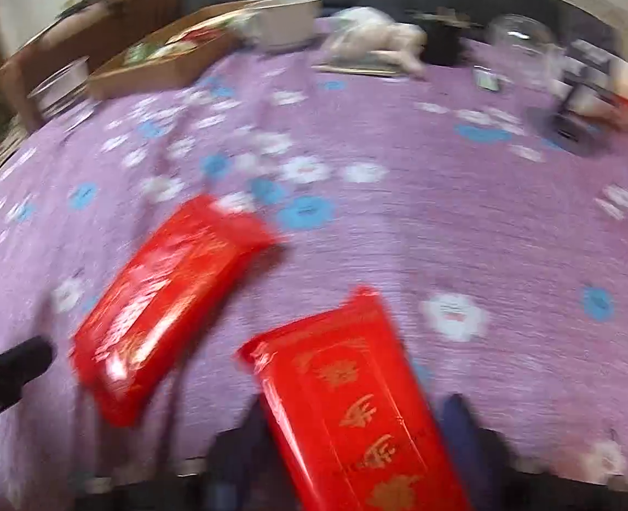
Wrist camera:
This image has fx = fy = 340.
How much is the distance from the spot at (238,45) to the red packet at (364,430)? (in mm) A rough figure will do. My estimate is 434 millimetres.
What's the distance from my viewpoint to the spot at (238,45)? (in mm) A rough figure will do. Roughly 361 millimetres.
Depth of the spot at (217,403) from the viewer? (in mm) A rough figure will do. Depth: 118 millimetres.
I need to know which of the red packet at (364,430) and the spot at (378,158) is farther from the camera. The spot at (378,158) is deeper.
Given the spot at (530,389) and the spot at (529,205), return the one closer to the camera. The spot at (530,389) is the nearer one.
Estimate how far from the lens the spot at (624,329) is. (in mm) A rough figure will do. 116 millimetres or so.
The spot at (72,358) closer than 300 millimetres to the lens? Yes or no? yes
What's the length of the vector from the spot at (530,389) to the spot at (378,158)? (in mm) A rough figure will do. I'd say 153 millimetres.
